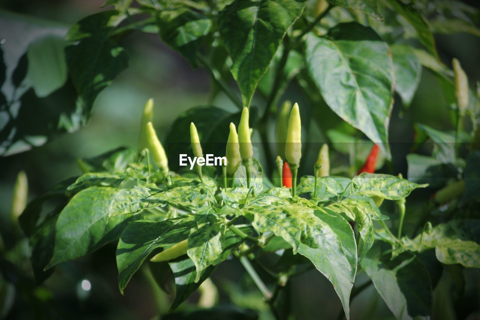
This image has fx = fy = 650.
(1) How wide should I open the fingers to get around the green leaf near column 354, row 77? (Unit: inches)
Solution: Around 1.6 inches.
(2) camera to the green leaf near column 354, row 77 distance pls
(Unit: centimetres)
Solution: Around 34.1 centimetres.
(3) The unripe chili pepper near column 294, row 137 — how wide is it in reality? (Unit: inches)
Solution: Around 0.3 inches.
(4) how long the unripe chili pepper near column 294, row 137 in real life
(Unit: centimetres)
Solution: Around 2.9 centimetres.
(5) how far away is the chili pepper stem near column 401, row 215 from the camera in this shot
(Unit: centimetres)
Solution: Around 32.9 centimetres.
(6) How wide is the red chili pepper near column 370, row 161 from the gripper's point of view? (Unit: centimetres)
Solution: Around 0.7 centimetres.
